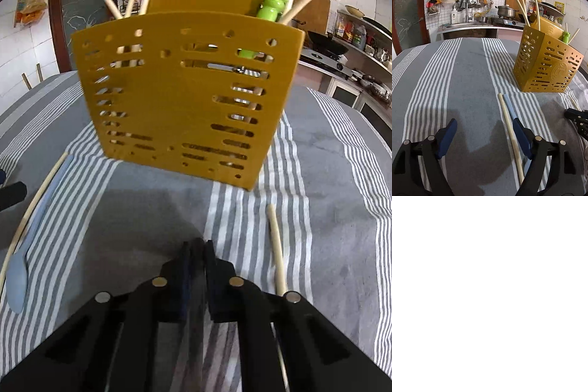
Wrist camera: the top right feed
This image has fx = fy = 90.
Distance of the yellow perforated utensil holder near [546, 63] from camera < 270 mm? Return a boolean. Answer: true
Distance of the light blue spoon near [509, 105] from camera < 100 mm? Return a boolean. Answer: false
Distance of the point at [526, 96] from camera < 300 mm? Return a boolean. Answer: true
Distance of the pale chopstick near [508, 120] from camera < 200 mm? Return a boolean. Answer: true
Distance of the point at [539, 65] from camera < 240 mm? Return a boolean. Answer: true
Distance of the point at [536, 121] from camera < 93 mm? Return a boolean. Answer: false
